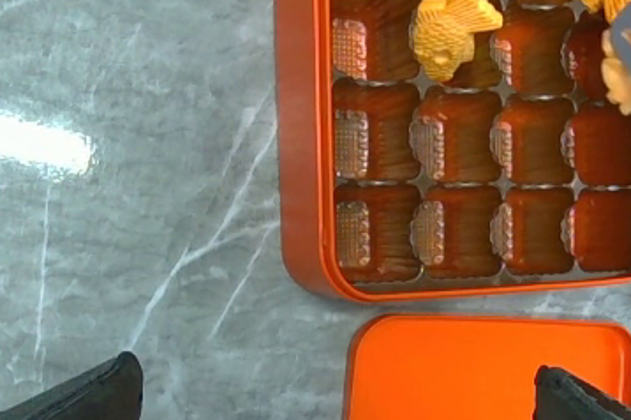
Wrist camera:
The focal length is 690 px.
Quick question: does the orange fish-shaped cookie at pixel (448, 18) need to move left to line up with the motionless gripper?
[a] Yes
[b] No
[a] Yes
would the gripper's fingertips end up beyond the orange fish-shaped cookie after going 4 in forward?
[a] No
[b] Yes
[a] No
